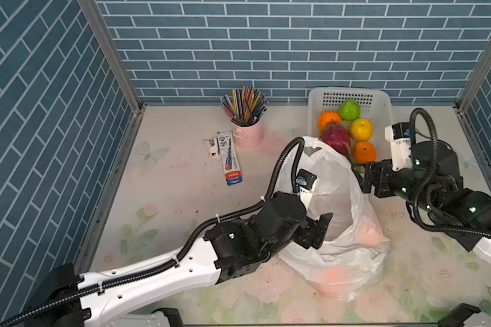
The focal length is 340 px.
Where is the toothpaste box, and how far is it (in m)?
(228, 154), 1.079 m
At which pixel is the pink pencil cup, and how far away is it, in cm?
(249, 137), 105.0 cm
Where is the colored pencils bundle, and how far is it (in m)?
(244, 106), 1.055 m
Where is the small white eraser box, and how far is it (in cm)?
(212, 148), 108.0 cm
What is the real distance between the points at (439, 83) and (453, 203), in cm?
75.6
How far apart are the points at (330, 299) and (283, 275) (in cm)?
12.3
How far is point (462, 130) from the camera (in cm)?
117.9
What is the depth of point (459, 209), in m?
0.523
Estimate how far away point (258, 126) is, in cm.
103.6
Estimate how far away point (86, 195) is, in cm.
97.4
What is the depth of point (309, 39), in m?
1.061
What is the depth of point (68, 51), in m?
0.891
